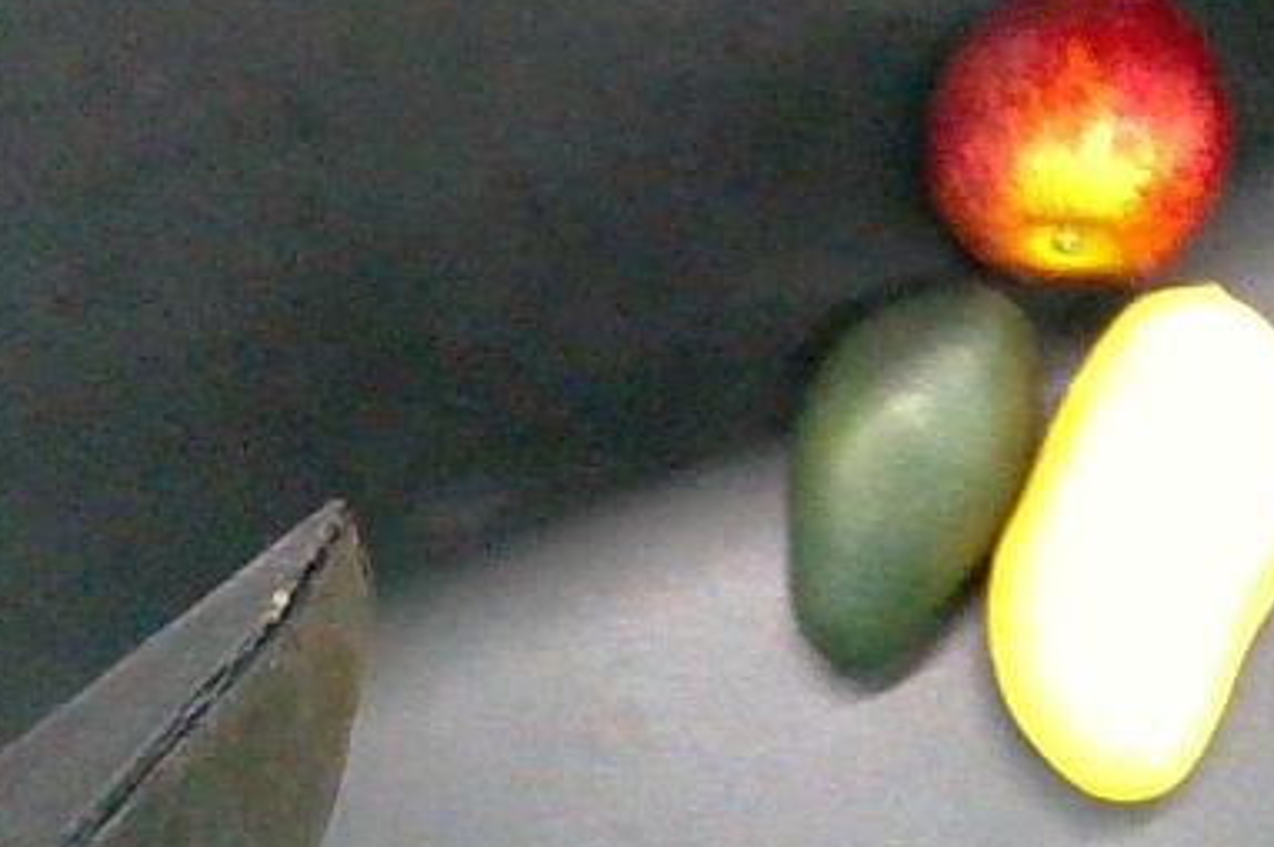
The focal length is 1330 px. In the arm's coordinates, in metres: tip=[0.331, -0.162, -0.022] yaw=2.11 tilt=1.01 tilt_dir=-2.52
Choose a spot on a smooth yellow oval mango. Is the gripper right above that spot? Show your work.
Smooth yellow oval mango: at (1165, 508)
Going straight down, the gripper lands at: (922, 801)
Offset right in the picture ≈ 0.058 m
Offset up in the picture ≈ 0.060 m
Picture right, in the arm's axes = (cos(yaw), sin(yaw)) = (cos(2.11), sin(2.11)) = (-0.513, 0.858)
Picture up, in the arm's axes = (-sin(yaw), cos(yaw)) = (-0.858, -0.513)
Move = offset right * picture right + offset up * picture up = 0.058 * (-0.513, 0.858) + 0.060 * (-0.858, -0.513) = (-0.081, 0.019) m
Goal = tip + move = (0.331, -0.162) + (-0.081, 0.019) = (0.250, -0.143) m
Distance to move = sqrt((-0.081)^2 + 0.019^2) = 0.083 m
Lined up (within 0.02 m)? 0.083 >= 0.02, so no
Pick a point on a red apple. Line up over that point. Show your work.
Red apple: at (1078, 125)
Going straight down, the gripper lands at: (922, 801)
Offset right in the picture ≈ 0.043 m
Offset up in the picture ≈ 0.146 m
Picture right, in the arm's axes = (cos(yaw), sin(yaw)) = (cos(2.11), sin(2.11)) = (-0.513, 0.858)
Picture up, in the arm's axes = (-sin(yaw), cos(yaw)) = (-0.858, -0.513)
Move = offset right * picture right + offset up * picture up = 0.043 * (-0.513, 0.858) + 0.146 * (-0.858, -0.513) = (-0.147, -0.038) m
Goal = tip + move = (0.331, -0.162) + (-0.147, -0.038) = (0.184, -0.200) m
Distance to move = sqrt((-0.147)^2 + (-0.038)^2) = 0.152 m
Lined up before moving (within 0.02 m)? 0.152 >= 0.02, so no
